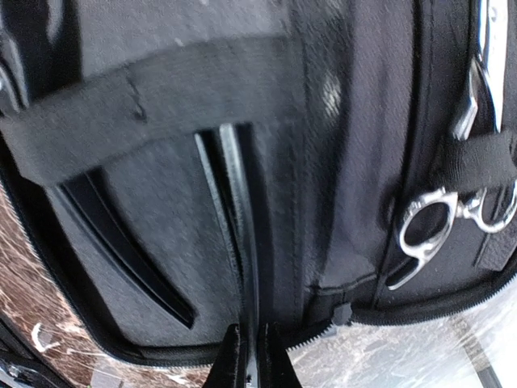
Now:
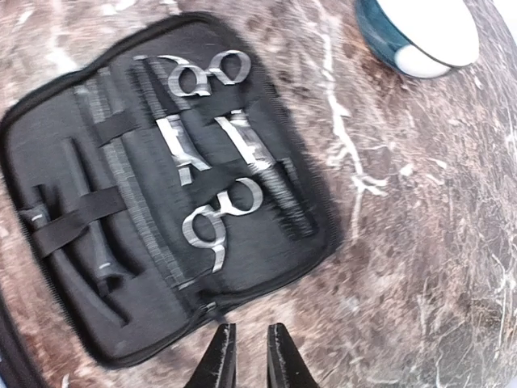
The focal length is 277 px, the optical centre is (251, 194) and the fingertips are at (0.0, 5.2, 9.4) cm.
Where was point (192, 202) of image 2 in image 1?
[437, 171]
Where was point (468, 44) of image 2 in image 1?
out of view
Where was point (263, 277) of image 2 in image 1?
[418, 296]
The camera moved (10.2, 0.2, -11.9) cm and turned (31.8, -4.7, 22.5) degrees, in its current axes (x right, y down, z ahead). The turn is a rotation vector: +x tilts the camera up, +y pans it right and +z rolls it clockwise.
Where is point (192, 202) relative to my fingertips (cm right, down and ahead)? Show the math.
Match in image 1: (437, 171)
Lens distortion: large, but it mostly cancels out here
With the camera's turn undone = (437, 171) rotated by (-31.8, 4.7, -22.5) degrees = (485, 247)
Disparity in x = 485 - 192 = 293 px
Pixels from centre = 485 - 251 = 234 px
Depth = (focal length · move right - pixels from centre · move ahead) / disparity = (277 · 10.2 - 234 · (-11.9)) / 293 = (2825.4 - (-2784.6)) / 293 = 5610 / 293 = 19.1 cm
Right of the camera = (x - centre x) · depth / focal length = (192 - 251) · 19.1 / 277 = -4.1 cm
Down from the camera = (y - centre y) · depth / focal length = (202 - 194) · 19.1 / 277 = 0.6 cm
From the fingertips = (right, down, depth) - fingertips = (-4.1, 0.6, 19.1) - (0.0, 5.2, 9.4) = (-4.1, -4.6, 9.7) cm
If I closed now, would that point be between the fingertips? no
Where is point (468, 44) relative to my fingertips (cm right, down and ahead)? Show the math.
Match in image 1: out of view, so can't triangulate
Depth by eye ≈ 15.3 cm
Right of the camera ≈ 17.6 cm
Down from the camera ≈ -12.1 cm
From the fingertips = (right, down, depth) - fingertips = (17.6, -12.1, 15.3) - (0.0, 5.2, 9.4) = (17.6, -17.3, 5.9) cm
If I closed now, would that point be between the fingertips? no
